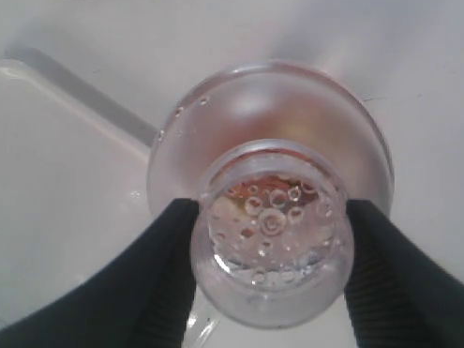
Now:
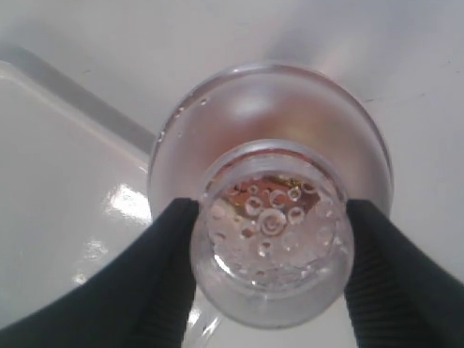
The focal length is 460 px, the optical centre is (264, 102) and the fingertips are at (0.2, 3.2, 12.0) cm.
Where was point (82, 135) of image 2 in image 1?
[92, 133]
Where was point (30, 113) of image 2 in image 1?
[42, 110]
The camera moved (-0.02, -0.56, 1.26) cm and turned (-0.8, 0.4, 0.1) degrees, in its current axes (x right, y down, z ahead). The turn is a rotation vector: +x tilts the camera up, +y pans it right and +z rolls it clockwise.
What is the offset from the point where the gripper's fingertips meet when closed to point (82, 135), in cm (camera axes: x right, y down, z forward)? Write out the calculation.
Match in image 1: (92, 133)
Lens distortion: small
Corrected for the turn = (92, 133) rotated by (0.8, -0.4, -0.1) degrees = (89, 127)
Shift in y = 127 − 135 = -8 px, too small to triangulate
Depth by eye ≈ 32.7 cm
Right of the camera = (x − centre x) × depth / focal length = (82 − 264) × 32.7 / 460 = -12.9 cm
Down from the camera = (y − centre y) × depth / focal length = (135 − 102) × 32.7 / 460 = 2.3 cm
Offset = (right, down, depth) − fingertips = (-12.9, 2.3, 32.7) − (0.2, 3.2, 12.0) = (-13.1, -0.9, 20.7) cm
If I closed now, would that point be between the fingertips? no
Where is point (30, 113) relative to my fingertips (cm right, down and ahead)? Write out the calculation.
Match in image 1: (42, 110)
Lens distortion: small
Corrected for the turn = (42, 110) rotated by (0.8, -0.4, -0.1) degrees = (38, 104)
Shift in y = 104 − 113 = -9 px, too small to triangulate
Depth by eye ≈ 32.7 cm
Right of the camera ≈ -16.4 cm
Down from the camera ≈ 0.8 cm
Offset = (right, down, depth) − fingertips = (-16.4, 0.8, 32.7) − (0.2, 3.2, 12.0) = (-16.6, -2.4, 20.7) cm
If I closed now, would that point be between the fingertips? no
